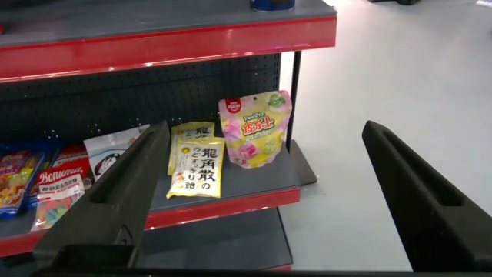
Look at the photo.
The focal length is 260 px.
> Work out how far the yellow bag located at (x=197, y=175) is from the camera's viewpoint.
0.652 m
> Grasp planning: width of the yellow bag located at (x=197, y=175)?
0.117 m
